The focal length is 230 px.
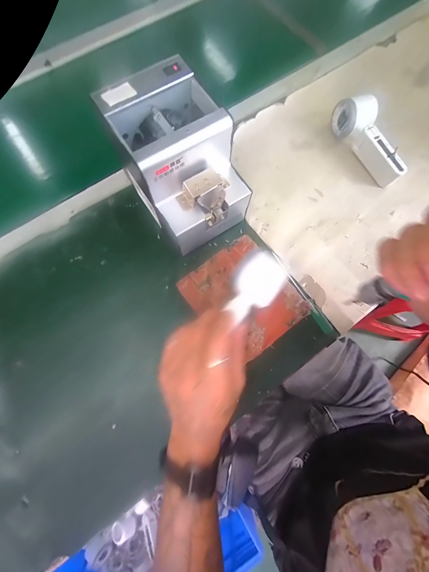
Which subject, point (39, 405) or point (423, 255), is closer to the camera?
point (423, 255)

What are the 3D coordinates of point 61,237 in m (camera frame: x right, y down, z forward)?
(-0.245, -0.077, 0.372)

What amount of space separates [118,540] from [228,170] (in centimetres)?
95.7

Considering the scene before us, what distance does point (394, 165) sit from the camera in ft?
1.235

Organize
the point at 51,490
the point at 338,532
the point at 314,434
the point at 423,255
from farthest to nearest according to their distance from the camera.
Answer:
the point at 314,434 > the point at 51,490 > the point at 338,532 > the point at 423,255

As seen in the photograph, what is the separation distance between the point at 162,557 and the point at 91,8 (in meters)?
1.732

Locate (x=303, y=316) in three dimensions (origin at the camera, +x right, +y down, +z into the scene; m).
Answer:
(0.121, 0.041, 0.316)

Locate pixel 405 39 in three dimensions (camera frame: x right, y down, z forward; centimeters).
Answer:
(39.3, -50.7, 47.9)

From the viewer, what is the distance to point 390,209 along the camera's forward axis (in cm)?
39.5

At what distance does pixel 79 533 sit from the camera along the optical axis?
11.24 inches

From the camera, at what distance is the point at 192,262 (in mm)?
374

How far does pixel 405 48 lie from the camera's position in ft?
1.568

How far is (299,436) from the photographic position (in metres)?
0.389

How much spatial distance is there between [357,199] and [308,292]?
0.193 metres

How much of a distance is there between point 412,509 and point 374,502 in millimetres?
31

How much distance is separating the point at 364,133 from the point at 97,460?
649 mm

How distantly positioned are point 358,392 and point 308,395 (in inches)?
3.37

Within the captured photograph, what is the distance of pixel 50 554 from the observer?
0.913 feet

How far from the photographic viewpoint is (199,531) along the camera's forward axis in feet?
0.793

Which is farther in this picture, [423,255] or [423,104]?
[423,104]

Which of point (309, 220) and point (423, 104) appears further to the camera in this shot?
point (423, 104)

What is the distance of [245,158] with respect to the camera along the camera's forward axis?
1.379ft

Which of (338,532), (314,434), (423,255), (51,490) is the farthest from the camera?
(314,434)
